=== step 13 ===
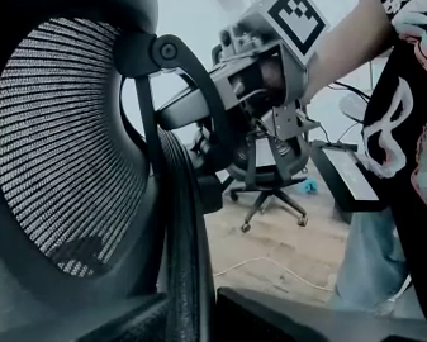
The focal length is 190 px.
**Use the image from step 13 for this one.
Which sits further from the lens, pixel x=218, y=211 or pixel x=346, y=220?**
pixel x=218, y=211

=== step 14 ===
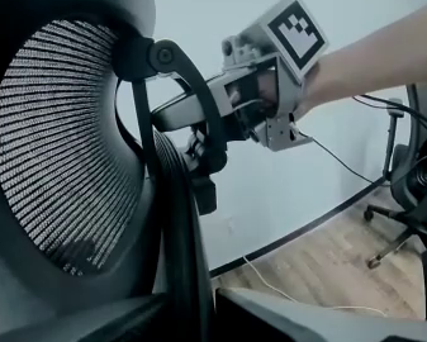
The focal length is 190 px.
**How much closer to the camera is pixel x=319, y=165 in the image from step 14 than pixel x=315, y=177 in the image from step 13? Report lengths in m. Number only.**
0.58

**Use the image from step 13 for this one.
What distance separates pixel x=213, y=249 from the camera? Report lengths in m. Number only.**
1.20

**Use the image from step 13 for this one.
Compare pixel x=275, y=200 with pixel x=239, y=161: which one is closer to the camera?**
pixel x=239, y=161

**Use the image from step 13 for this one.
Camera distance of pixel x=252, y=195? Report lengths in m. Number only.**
1.58

